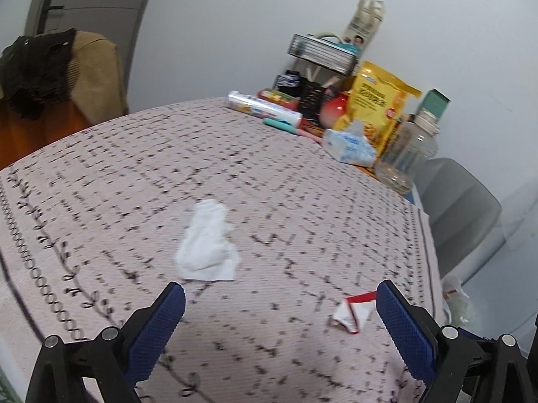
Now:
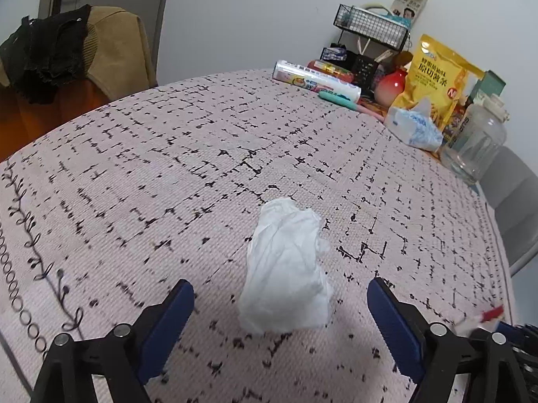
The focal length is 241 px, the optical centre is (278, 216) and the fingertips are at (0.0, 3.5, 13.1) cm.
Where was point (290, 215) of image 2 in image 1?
[209, 207]
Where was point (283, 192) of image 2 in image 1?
[216, 199]
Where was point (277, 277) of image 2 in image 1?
[197, 244]
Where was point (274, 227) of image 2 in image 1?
[198, 215]
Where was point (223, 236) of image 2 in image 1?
[171, 225]
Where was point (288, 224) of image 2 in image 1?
[206, 212]
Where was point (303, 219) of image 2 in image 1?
[215, 209]
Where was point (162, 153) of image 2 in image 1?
[133, 170]
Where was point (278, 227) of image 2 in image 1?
[200, 214]
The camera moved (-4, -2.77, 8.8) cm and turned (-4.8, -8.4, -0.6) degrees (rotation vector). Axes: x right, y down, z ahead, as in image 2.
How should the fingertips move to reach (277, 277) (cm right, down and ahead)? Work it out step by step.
In image 1: (197, 244)
Lens distortion: small
With the camera's turn undone = (197, 244) rotated by (4.8, 8.4, 0.6) degrees = (235, 222)
Disparity in y = 222 − 277 = -55 px
Pixels from centre = 222 − 216 = 6 px
Depth = (focal length × move down − pixels from centre × move ahead) / disparity = (241 × (-2.77) − 6 × 8.8) / (-55) = (-667.57 − 52.8) / (-55) = -720.37 / (-55) = 13.1 cm
Right of the camera = (x − centre x) × depth / focal length = (277 − 278) × 13.1 / 241 = -0.1 cm
Down from the camera = (y − centre y) × depth / focal length = (277 − 216) × 13.1 / 241 = 3.3 cm
Offset = (right, down, depth) − fingertips = (-0.1, 3.3, 13.1) − (0.0, 3.5, 13.1) = (-0.1, -0.2, 0.0) cm
Between the fingers? yes
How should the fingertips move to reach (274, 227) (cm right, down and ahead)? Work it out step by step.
In image 1: (198, 215)
Lens distortion: too large to triangulate
Estimated depth ≈ 14.0 cm
Right of the camera = (x − centre x) × depth / focal length = (274 − 278) × 14.0 / 241 = -0.2 cm
Down from the camera = (y − centre y) × depth / focal length = (227 − 216) × 14.0 / 241 = 0.6 cm
Offset = (right, down, depth) − fingertips = (-0.2, 0.6, 14.0) − (0.0, 3.5, 13.1) = (-0.2, -2.9, 0.9) cm
Between the fingers? no
